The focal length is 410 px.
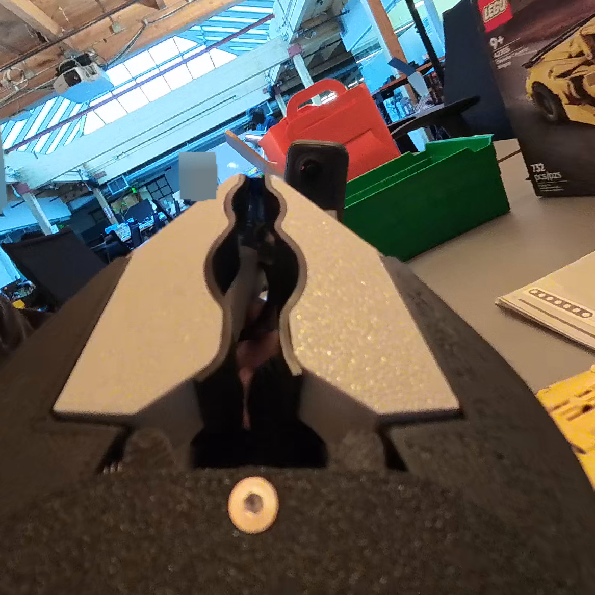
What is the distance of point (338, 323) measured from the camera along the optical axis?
0.082 metres

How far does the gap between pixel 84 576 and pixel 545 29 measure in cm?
55.0

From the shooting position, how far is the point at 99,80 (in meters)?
4.197

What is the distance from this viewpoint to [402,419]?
0.228ft

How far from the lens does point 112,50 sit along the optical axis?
431.7 cm

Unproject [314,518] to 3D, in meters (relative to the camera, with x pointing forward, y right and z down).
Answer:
(0.054, 0.002, 0.025)

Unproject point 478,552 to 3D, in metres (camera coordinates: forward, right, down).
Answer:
(0.054, 0.019, 0.027)

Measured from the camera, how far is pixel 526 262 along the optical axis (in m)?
0.416

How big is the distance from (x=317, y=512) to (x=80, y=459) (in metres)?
0.033

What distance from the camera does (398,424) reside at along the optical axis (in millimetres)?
69

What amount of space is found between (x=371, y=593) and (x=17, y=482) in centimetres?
4.6

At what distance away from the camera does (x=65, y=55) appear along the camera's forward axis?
4.089m

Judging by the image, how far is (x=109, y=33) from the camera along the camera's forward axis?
4171mm

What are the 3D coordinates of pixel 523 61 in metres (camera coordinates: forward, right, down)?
(0.445, 0.254, -0.268)

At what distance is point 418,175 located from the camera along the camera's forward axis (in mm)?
508
